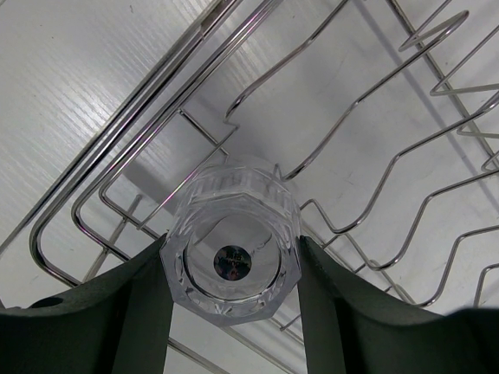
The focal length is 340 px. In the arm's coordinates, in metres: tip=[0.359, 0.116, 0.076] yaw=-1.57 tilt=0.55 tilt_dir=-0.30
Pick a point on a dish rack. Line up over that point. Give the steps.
Dish rack: at (472, 132)
Spot straight below the gripper: (239, 241)
Error right in the image ≈ 0.163 m
Error up in the image ≈ 0.035 m
Image right, in the arm's axes = (cos(yaw), sin(yaw)) = (cos(-1.57), sin(-1.57)) = (0.001, -1.000)
Image up, in the arm's axes = (-sin(yaw), cos(yaw)) = (1.000, 0.001)
Move = error right × image right + error up × image up = 0.163 × (0.001, -1.000) + 0.035 × (1.000, 0.001) = (0.035, -0.163) m
New position = tip + move = (0.359, 0.116) + (0.035, -0.163) = (0.394, -0.047) m
Distance to move = √(0.035² + (-0.163)²) = 0.167 m
Lined up before the move (within 0.02 m)? 0.167 ≥ 0.02, so no
